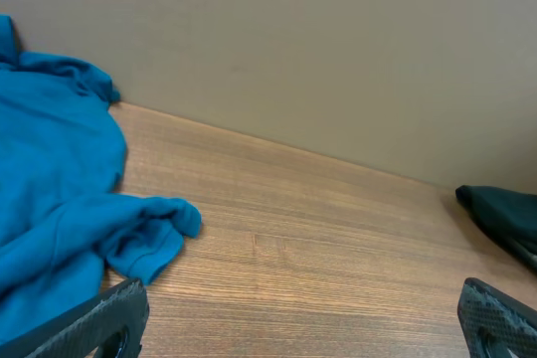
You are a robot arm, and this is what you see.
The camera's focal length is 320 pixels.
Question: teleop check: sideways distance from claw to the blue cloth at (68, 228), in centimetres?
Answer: Left: 18.3 centimeters.

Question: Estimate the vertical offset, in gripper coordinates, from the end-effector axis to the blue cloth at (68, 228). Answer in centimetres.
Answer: Down: 7.0 centimeters.

